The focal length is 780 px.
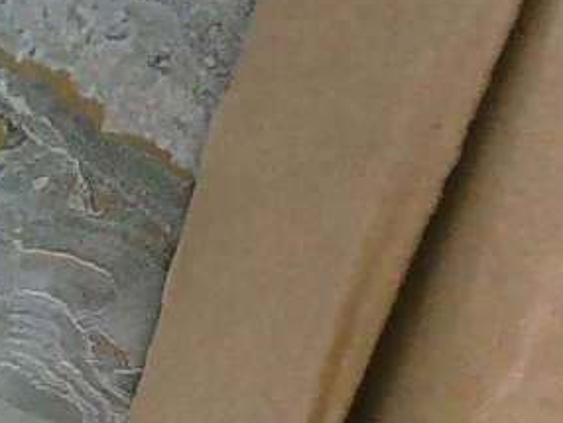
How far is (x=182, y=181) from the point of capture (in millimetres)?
128

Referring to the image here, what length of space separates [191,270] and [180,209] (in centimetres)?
1.0

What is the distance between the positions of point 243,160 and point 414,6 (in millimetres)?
40

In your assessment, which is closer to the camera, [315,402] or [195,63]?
[315,402]

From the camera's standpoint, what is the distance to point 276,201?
4.29 inches

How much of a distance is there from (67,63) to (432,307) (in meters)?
0.063

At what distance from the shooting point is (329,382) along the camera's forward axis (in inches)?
3.68

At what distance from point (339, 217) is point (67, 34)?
0.047 meters

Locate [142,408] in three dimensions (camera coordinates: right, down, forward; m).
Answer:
(-0.024, 0.035, 0.138)

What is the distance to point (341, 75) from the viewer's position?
99mm

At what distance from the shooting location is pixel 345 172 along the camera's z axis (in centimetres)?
9.6

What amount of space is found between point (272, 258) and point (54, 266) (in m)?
0.038

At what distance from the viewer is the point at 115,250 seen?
0.421ft

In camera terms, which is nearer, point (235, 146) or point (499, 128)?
point (499, 128)

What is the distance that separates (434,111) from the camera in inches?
3.31

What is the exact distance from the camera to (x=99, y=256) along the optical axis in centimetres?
12.8

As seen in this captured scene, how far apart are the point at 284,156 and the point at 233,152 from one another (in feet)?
0.046

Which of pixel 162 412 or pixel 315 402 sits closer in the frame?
pixel 315 402

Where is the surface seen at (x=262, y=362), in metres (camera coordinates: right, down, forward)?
(-0.002, 0.021, 0.107)

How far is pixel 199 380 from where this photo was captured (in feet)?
0.400

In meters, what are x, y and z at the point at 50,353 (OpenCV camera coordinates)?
(-0.037, 0.023, 0.131)
